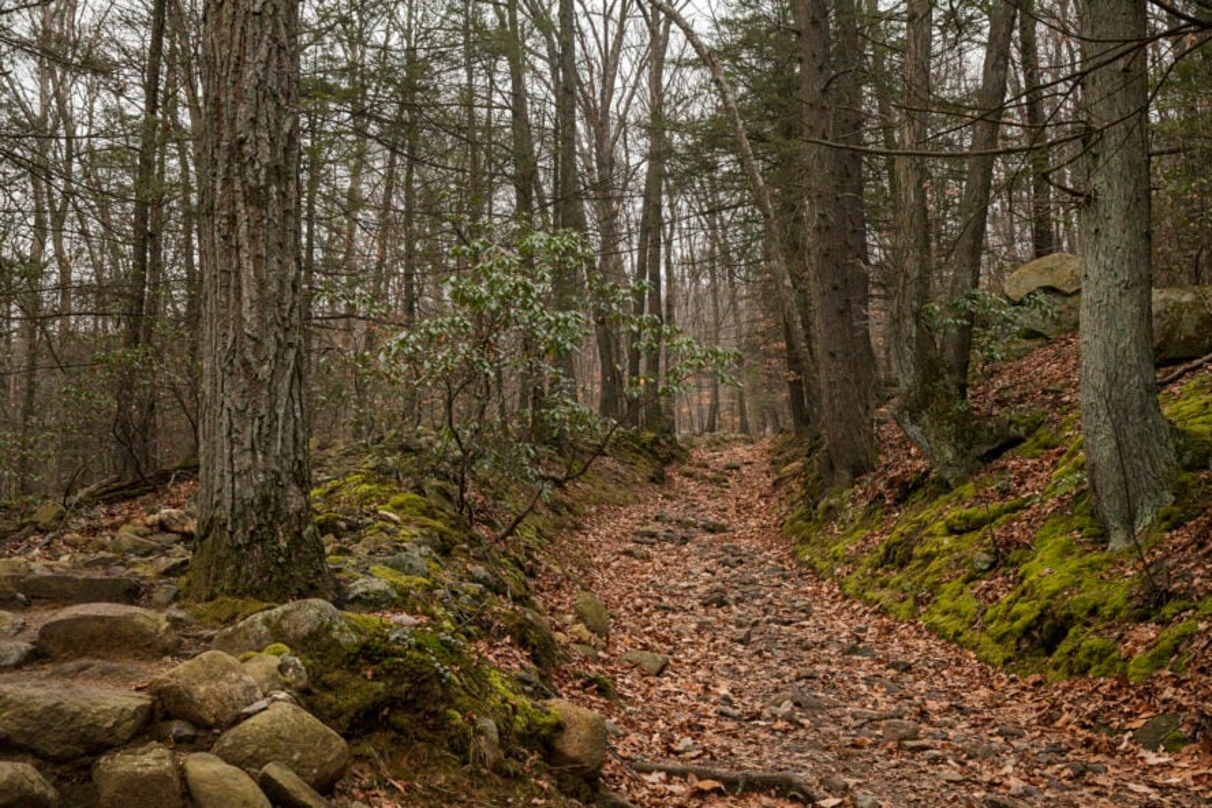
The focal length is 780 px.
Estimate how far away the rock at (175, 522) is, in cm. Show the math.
Edge pixels: (148, 517), (196, 529)
True span ≈ 41.1 cm
Span in pixels = √((196 - 148)² + (529 - 517)²) = 49 px
Distance from the camera = focal length × true span / span in pixels = 780 × 41.1 / 49 = 654.2 cm
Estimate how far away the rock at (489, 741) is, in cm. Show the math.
Edge pixels: (485, 716), (494, 766)
True span ≈ 25.3 cm
Span in pixels = √((494 - 485)² + (766 - 716)²) = 51 px
Distance from the camera = focal length × true span / span in pixels = 780 × 25.3 / 51 = 386.9 cm
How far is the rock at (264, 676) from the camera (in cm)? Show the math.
Edge pixels: (258, 654), (270, 693)
True span ≈ 18.3 cm
Span in pixels = √((270 - 258)² + (693 - 654)²) = 41 px
Distance from the camera = focal length × true span / span in pixels = 780 × 18.3 / 41 = 348.1 cm
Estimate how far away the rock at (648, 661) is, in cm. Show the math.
Edge pixels: (621, 656), (667, 667)
True span ≈ 39.7 cm
Span in pixels = √((667 - 621)² + (667 - 656)²) = 47 px
Distance from the camera = focal length × true span / span in pixels = 780 × 39.7 / 47 = 658.9 cm
